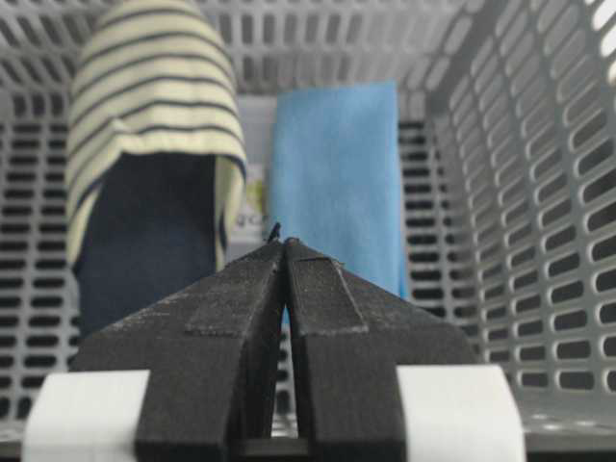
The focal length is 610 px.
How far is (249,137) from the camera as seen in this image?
0.396m

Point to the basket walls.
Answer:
(539, 192)

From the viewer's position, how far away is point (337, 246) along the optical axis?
0.350m

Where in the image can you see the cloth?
(332,183)
